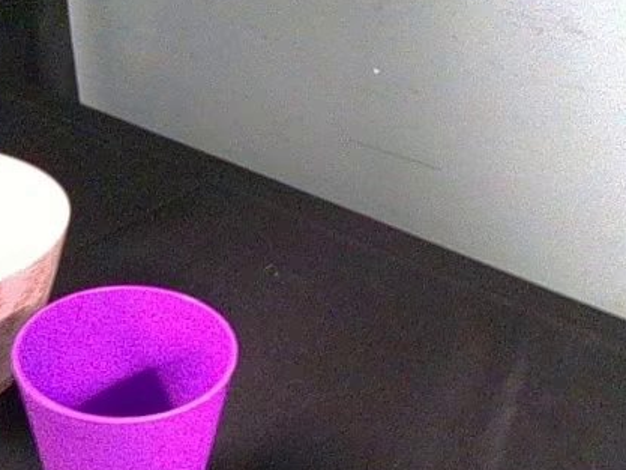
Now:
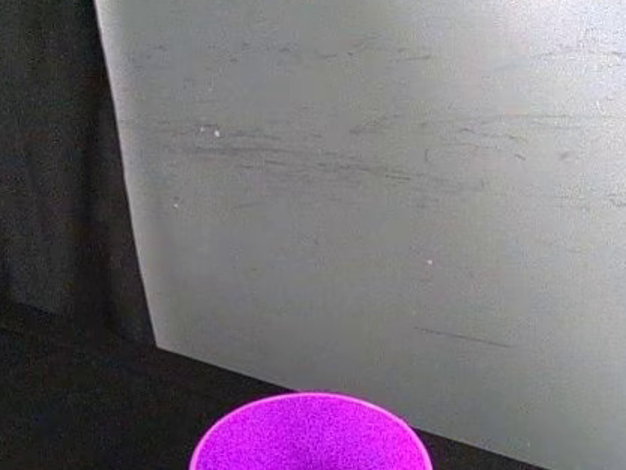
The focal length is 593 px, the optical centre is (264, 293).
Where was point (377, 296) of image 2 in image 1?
[317, 102]
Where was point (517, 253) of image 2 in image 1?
[462, 70]
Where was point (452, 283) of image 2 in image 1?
[394, 95]
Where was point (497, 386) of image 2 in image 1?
[416, 207]
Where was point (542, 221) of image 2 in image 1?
[494, 39]
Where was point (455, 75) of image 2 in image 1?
out of view
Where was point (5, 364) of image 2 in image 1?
out of view
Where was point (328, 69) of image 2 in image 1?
out of view
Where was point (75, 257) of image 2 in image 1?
out of view
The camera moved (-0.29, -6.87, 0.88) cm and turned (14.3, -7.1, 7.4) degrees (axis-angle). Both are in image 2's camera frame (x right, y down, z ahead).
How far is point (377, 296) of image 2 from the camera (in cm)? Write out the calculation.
In image 1: (317, 102)
Lens distortion: small
With the camera's turn undone = (317, 102) rotated by (-14.3, 7.1, -7.4) degrees = (373, 245)
Shift in y = 245 - 296 = -51 px
Pixels from centre = 245 - 293 = -48 px
Depth = (focal length · move down - pixels from centre · move ahead) / shift = (593 · (-6.87) - (-48) · 0.88) / (-51) = (-4073.91 - (-42.24)) / (-51) = -4031.67 / (-51) = 79.1 cm
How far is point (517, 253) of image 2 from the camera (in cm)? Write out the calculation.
In image 1: (462, 70)
Lens distortion: small
With the camera's turn undone = (462, 70) rotated by (-14.3, 7.1, -7.4) degrees = (510, 194)
Shift in y = 194 - 253 = -59 px
Pixels from centre = 194 - 293 = -99 px
Depth = (focal length · move down - pixels from centre · move ahead) / shift = (593 · (-6.87) - (-99) · 0.88) / (-59) = (-4073.91 - (-87.12)) / (-59) = -3986.79 / (-59) = 67.6 cm
